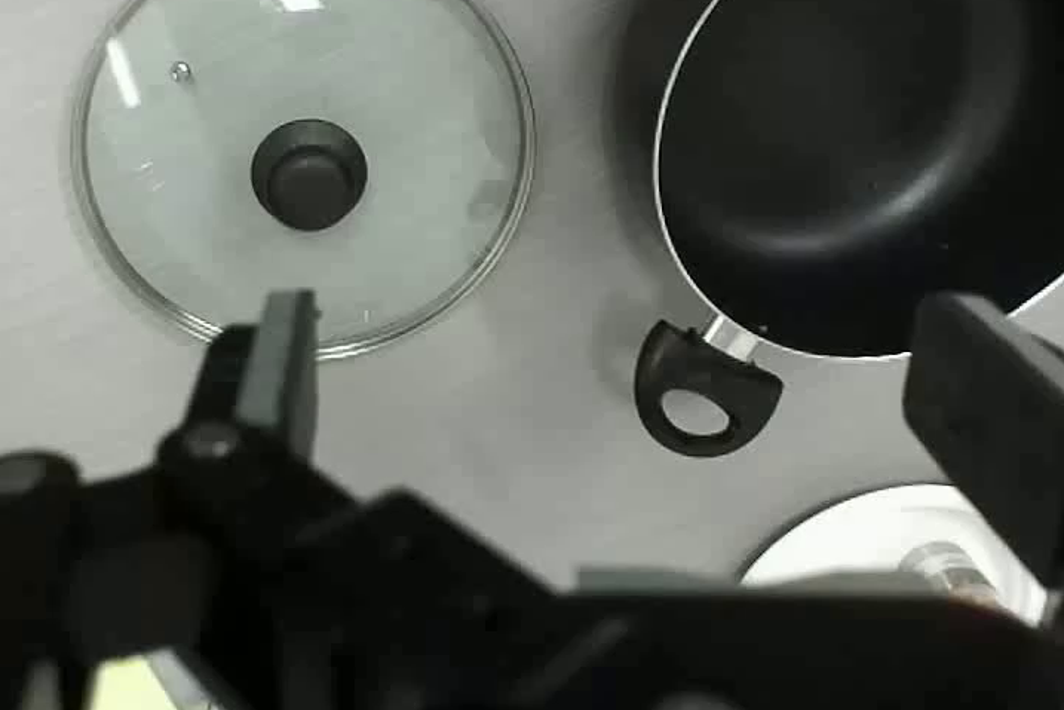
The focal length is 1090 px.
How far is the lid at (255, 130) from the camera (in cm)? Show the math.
Physical span ≈ 24.7 cm
Edges: (81, 100), (529, 179)
Span in pixels = √((529 - 81)² + (179 - 100)²) = 455 px
Distance from the camera = focal length · physical span / span in pixels = 1090 · 24.7 / 455 = 59.2 cm
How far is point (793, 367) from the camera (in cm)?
68.3
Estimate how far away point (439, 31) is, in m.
0.58
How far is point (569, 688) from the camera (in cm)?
7.6
